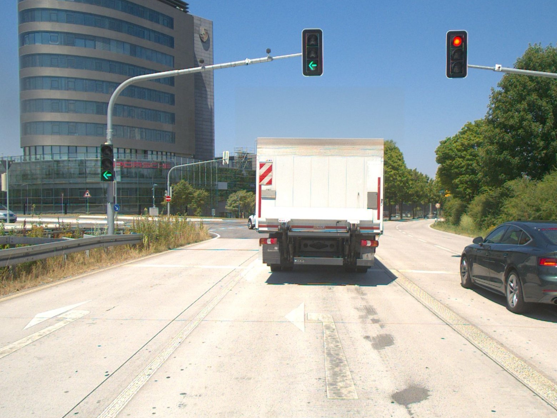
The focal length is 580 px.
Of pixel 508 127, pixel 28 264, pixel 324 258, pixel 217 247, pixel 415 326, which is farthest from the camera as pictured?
pixel 508 127

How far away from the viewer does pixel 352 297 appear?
1017 cm

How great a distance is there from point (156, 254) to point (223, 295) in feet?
29.9

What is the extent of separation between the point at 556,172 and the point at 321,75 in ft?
86.4

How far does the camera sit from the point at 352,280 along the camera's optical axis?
12260mm

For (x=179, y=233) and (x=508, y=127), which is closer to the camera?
(x=179, y=233)

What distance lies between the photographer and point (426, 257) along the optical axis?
1901 centimetres

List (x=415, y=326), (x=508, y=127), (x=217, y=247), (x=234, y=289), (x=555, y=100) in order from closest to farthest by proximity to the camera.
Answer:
1. (x=415, y=326)
2. (x=234, y=289)
3. (x=217, y=247)
4. (x=555, y=100)
5. (x=508, y=127)

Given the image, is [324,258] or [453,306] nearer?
[453,306]

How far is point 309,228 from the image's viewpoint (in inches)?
439

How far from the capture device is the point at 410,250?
73.8 feet

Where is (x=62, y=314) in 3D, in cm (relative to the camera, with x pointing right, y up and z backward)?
(-309, -143, -841)

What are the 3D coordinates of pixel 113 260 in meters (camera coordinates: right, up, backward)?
(-4.57, -1.36, -16.18)

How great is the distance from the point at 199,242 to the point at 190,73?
30.4 ft

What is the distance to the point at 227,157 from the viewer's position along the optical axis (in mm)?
60766

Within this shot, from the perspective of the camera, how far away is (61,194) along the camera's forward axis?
7678 cm

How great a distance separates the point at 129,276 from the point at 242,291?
346 centimetres

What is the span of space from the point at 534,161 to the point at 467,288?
111ft

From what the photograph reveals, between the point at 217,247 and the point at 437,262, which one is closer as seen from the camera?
the point at 437,262

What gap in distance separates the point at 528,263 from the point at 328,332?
351cm

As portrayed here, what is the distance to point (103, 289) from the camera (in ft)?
35.5

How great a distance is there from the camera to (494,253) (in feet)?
32.9

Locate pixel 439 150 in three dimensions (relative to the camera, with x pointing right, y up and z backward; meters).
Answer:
(18.28, 6.29, -64.78)
